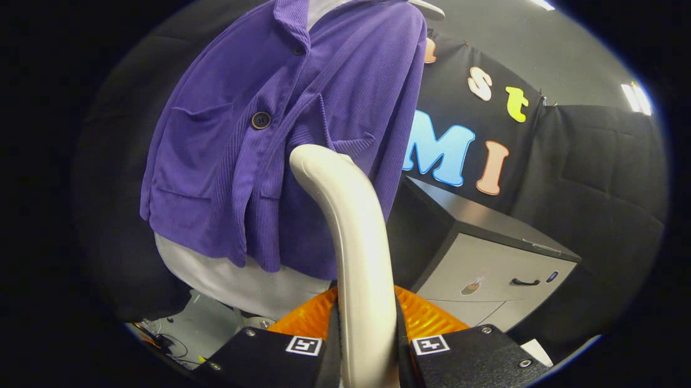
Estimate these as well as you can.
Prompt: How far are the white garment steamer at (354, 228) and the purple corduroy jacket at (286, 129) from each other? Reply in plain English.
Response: Just about 14.5 cm.

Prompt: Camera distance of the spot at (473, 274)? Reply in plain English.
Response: Roughly 25.4 cm from the viewpoint.

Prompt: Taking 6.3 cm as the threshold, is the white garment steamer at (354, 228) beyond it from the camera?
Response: Yes.

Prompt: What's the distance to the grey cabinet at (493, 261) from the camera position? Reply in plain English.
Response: Approximately 24.5 cm.

